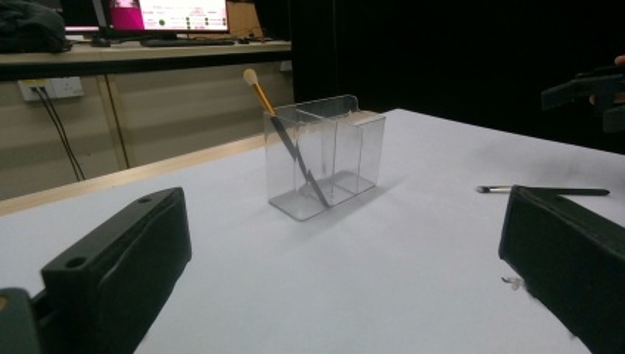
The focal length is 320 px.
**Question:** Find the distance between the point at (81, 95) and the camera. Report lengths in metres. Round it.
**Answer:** ~1.20 metres

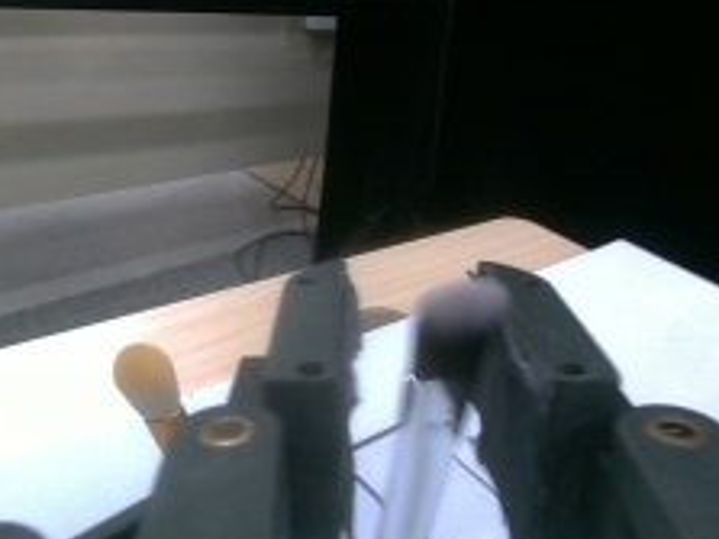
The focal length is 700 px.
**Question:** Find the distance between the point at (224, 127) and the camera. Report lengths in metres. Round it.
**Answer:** ~1.67 metres

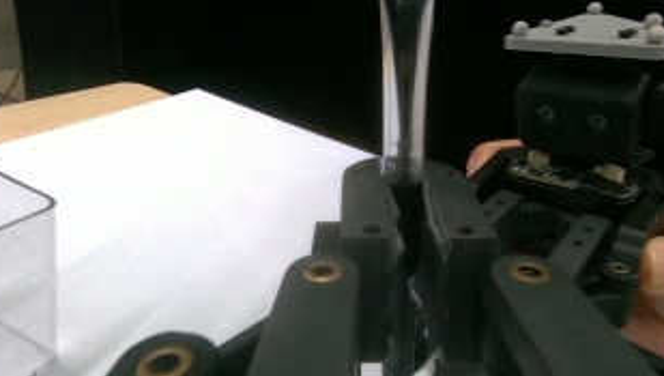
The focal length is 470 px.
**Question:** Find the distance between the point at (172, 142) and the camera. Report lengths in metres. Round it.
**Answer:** ~0.45 metres

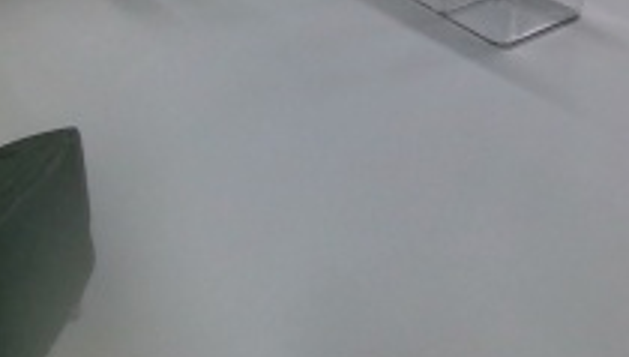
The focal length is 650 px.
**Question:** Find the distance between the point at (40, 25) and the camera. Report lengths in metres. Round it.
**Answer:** ~0.36 metres

